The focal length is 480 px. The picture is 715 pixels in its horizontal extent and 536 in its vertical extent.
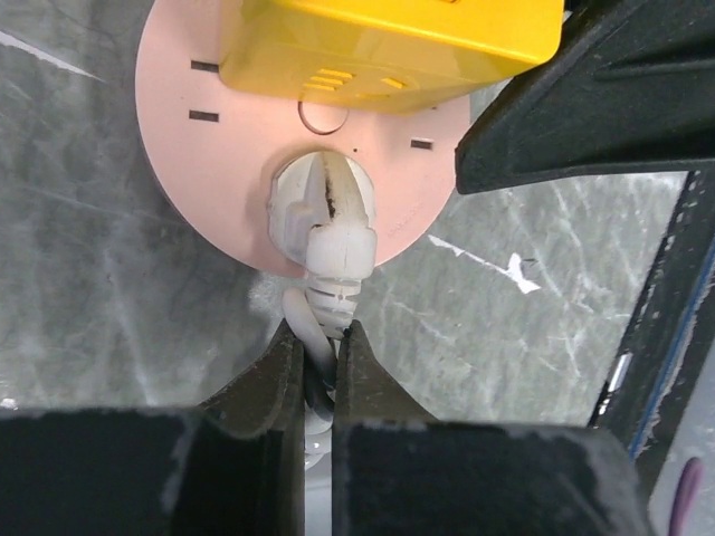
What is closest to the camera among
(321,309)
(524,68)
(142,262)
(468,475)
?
(468,475)

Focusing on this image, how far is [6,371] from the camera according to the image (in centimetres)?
14.2

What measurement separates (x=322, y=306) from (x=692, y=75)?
97 millimetres

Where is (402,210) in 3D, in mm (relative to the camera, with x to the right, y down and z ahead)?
(14, -18, 154)

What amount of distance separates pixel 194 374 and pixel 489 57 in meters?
0.141

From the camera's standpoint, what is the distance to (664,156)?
0.110 m

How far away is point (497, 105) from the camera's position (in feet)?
0.344

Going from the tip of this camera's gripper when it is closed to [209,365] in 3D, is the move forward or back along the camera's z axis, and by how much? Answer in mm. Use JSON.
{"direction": "forward", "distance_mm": 26}

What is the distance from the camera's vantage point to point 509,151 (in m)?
0.108

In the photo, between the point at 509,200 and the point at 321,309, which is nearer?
the point at 321,309

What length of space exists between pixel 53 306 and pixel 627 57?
164mm

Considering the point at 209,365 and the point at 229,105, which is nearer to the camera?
the point at 229,105

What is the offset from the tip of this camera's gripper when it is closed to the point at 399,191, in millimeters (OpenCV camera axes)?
(21, -42, 3)

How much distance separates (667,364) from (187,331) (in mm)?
350

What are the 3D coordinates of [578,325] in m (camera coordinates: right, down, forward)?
(0.134, 0.035, 0.293)

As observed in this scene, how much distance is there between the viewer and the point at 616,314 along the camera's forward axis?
31.2 cm

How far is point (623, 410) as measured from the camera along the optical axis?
0.343 m

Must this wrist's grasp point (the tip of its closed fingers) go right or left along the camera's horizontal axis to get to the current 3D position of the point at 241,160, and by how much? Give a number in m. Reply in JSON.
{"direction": "left", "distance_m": 0.024}

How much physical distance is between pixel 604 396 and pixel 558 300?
0.334 ft

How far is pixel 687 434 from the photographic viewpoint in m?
0.403

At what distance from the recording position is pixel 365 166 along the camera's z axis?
146 millimetres

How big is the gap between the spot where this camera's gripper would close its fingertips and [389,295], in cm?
6.7

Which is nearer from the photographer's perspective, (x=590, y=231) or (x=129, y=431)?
(x=129, y=431)

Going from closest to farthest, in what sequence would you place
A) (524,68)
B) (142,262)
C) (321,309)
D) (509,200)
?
(524,68), (321,309), (142,262), (509,200)

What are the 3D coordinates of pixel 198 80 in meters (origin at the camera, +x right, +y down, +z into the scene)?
(-0.042, -0.049, 0.125)

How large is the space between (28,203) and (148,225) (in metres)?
0.033

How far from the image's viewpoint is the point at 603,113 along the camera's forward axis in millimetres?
106
